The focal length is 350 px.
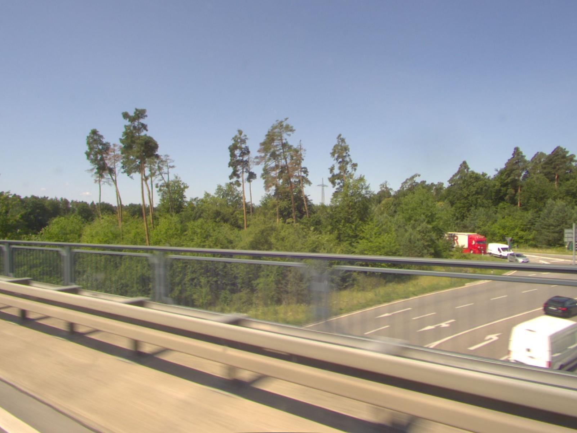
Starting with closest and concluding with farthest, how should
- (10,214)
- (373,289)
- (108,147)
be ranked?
(10,214) < (373,289) < (108,147)

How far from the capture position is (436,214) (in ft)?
259

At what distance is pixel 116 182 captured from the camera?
66.7 metres

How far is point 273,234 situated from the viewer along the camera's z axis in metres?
45.3

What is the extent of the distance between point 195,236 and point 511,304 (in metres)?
35.8

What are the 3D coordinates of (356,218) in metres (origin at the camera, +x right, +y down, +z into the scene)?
(11.41, 0.28, 59.61)

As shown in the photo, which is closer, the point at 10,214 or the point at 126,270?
the point at 126,270

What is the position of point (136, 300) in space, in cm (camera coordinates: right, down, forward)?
(-1549, 820, 3537)

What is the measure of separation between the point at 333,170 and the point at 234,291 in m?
37.9

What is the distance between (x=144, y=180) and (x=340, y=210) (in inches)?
1315

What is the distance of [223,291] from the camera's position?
38.4 meters

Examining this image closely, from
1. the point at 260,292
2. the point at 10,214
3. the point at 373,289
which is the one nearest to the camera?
the point at 10,214

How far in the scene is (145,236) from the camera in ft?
173

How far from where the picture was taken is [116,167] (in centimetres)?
6694

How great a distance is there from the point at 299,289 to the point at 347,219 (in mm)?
27086

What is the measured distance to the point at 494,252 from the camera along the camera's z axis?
68120 millimetres

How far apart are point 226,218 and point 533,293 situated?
2035 inches

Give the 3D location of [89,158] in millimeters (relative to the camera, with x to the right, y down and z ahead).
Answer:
(-32061, -8930, 56264)

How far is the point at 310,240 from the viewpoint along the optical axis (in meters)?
51.0

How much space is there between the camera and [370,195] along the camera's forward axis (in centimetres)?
6076

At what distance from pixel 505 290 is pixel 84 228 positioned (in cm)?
6173

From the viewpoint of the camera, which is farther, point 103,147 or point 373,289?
point 103,147
